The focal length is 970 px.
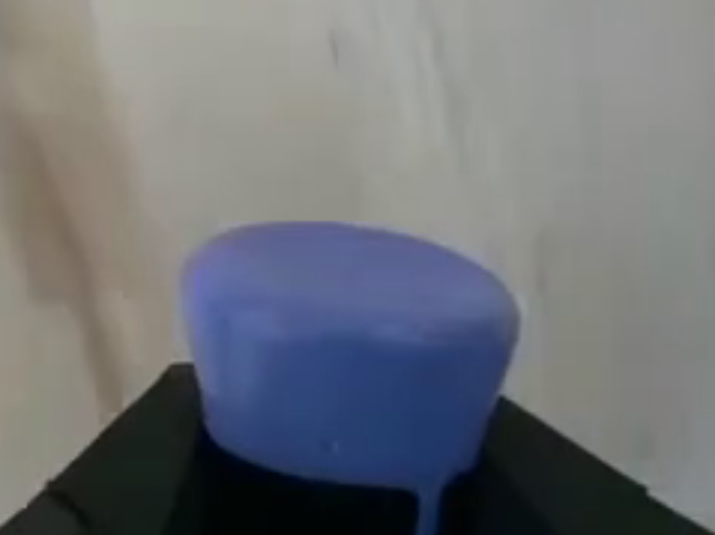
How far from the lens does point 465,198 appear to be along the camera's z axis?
0.516 ft

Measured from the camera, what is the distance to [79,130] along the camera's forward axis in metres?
0.15

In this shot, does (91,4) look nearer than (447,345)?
No

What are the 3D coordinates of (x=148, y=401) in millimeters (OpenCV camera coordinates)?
(-21, 13, 95)

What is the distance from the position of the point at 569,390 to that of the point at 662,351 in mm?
16

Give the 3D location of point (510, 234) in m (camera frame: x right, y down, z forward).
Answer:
(0.024, -0.005, 0.158)

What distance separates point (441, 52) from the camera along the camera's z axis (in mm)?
154

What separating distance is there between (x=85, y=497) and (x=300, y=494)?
2.1 cm

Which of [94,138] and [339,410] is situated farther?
[94,138]

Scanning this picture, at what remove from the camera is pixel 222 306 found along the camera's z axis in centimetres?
9.0

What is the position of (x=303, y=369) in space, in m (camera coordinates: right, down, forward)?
(-0.005, 0.009, 0.086)

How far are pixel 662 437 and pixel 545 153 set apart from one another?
50mm

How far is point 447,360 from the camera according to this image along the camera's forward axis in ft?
0.29

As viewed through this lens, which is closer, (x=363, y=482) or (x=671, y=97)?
(x=363, y=482)

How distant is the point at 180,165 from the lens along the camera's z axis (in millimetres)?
154

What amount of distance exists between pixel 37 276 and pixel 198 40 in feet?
0.15

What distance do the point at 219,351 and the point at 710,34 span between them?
0.10 meters

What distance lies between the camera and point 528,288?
0.16m

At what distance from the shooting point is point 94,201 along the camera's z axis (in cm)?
15.4

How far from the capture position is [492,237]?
0.16 meters

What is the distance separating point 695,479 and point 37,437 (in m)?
0.11
